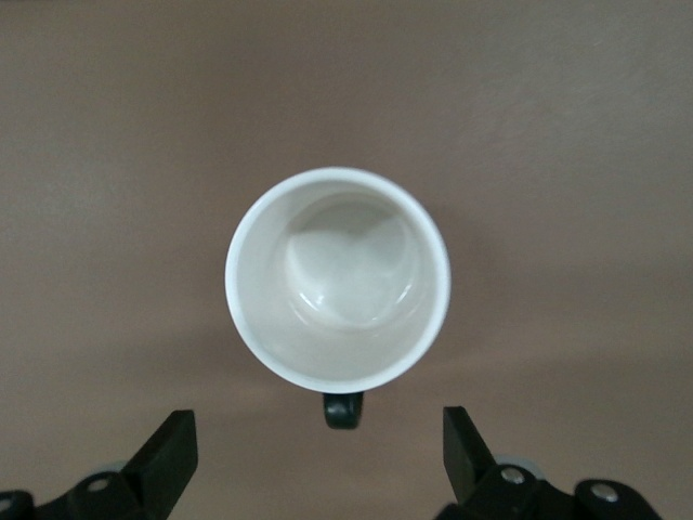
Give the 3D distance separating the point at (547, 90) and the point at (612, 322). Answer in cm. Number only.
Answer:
13.4
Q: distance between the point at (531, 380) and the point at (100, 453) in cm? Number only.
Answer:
28.1
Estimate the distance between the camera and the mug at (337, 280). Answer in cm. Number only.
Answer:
23.6
